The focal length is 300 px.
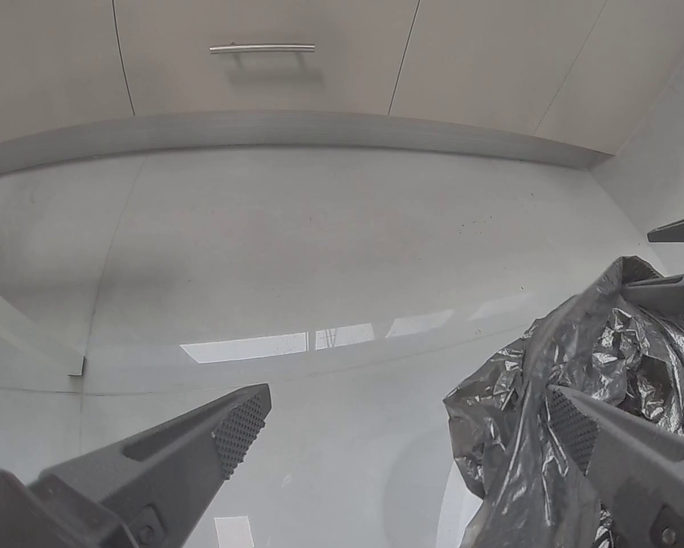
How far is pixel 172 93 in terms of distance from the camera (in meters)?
0.402

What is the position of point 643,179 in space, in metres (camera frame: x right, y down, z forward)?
(0.880, -0.269, 0.555)

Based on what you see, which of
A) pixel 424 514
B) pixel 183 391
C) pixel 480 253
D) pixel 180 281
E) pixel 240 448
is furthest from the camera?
pixel 480 253

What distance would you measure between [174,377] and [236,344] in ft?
0.279

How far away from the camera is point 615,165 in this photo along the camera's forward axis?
0.638 m

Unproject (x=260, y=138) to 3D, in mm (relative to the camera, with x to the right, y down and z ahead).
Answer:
(-173, -270, 566)

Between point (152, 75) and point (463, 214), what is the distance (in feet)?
1.960

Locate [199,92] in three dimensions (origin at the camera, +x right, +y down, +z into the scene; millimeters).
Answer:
(-243, -282, 412)

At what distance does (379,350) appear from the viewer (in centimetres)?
37.4

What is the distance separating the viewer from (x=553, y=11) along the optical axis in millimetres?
310

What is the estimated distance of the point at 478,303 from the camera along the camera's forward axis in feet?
1.393

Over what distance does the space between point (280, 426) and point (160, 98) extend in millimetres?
510

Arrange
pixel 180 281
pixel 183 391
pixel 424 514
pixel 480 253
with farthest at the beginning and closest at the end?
pixel 480 253 > pixel 180 281 > pixel 183 391 > pixel 424 514

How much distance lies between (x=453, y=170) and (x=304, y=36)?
0.427m

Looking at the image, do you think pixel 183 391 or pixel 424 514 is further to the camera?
pixel 183 391

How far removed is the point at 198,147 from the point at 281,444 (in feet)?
1.825

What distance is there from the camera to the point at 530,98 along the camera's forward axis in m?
0.476

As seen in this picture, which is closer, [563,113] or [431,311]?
[431,311]

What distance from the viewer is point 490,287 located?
17.41 inches

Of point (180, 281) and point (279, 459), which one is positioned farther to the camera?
point (180, 281)

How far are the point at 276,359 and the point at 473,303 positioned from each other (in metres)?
0.294

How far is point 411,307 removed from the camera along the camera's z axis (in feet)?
1.350

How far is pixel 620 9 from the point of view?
27.2 centimetres
